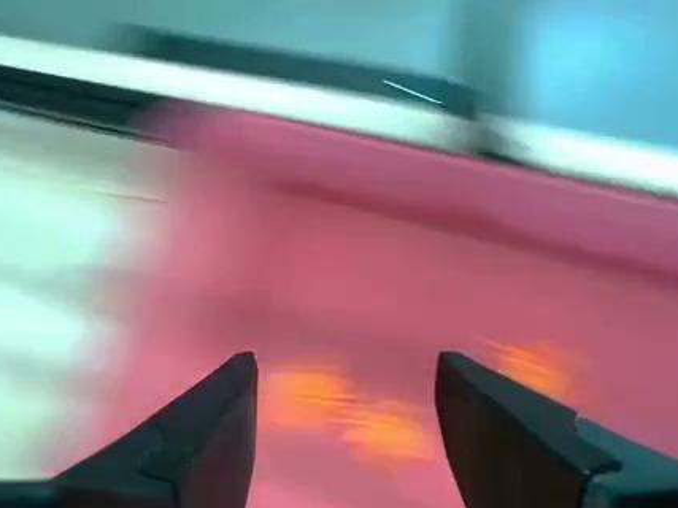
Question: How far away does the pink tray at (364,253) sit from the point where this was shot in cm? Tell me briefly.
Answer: Somewhere near 23.0 cm.

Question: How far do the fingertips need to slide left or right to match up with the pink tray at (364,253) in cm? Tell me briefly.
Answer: From here, 1.6 cm right.

